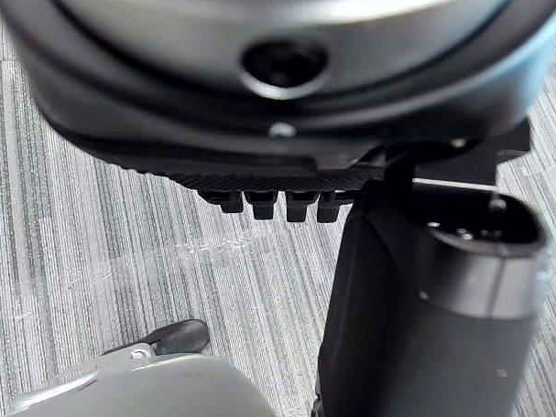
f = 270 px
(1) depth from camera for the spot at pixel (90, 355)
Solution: Approx. 51.7 cm
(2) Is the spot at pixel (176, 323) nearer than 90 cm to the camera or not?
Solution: Yes
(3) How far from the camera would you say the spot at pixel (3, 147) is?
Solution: Approx. 59.0 cm
